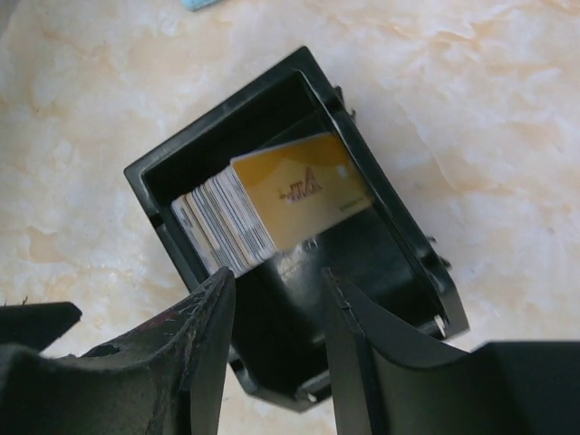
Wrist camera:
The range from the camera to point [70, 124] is 12.2 in.
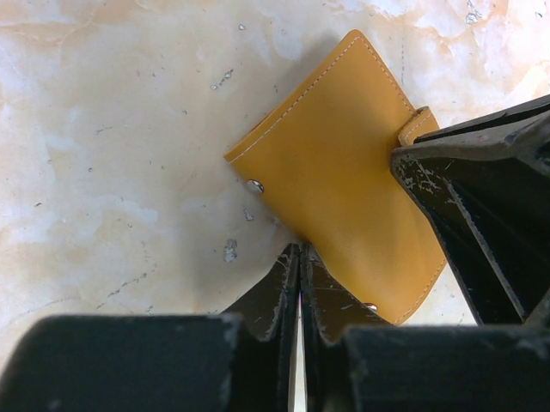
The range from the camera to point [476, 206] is 4.0 in.
